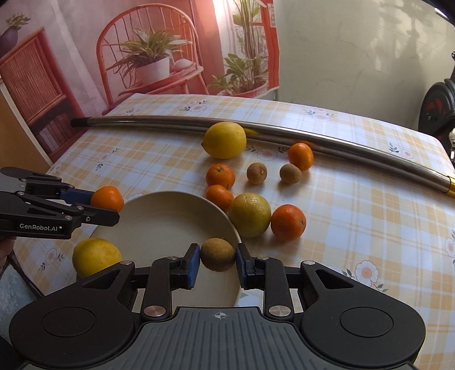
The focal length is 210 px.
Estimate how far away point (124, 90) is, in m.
0.681
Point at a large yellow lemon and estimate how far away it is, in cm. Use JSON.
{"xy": [225, 139], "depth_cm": 29.0}
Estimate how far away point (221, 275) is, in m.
0.206
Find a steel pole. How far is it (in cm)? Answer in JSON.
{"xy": [327, 139], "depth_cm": 27.6}
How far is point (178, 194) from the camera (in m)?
0.255
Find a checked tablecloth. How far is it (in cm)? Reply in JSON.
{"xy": [370, 213], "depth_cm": 21.9}
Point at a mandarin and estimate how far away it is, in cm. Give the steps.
Location: (288, 222)
Endpoints: (272, 232), (303, 213)
Size in the image = √((303 - 272)² + (232 - 213)²) = 36 px
True size ≈ 3.8 cm
Depth = focal length × true size / size in the image = 210 × 3.8 / 36 = 22.2 cm
